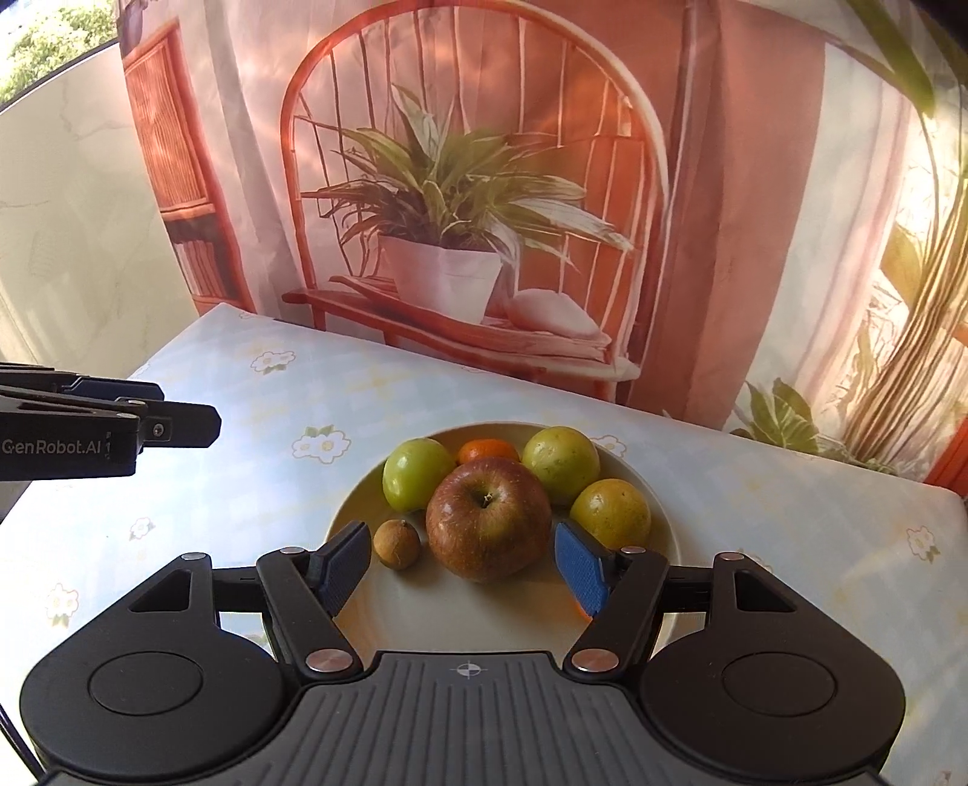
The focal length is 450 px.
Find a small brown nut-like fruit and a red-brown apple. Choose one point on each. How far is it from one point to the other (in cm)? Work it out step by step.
Small brown nut-like fruit: at (394, 542), depth: about 23.7 cm
Red-brown apple: at (489, 514), depth: about 20.9 cm
Difference in the image plane: about 5.3 cm
Depth difference = 23.7 - 20.9 = 2.8 cm
Total distance = sqrt(difference in the image plane^2 + depth difference^2) = sqrt(5.3^2 + 2.8^2) = 6.0 cm
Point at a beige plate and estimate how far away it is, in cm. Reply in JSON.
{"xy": [425, 609], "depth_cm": 23.1}
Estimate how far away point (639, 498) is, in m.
0.226
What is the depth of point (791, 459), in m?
0.293
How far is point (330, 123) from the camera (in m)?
0.367
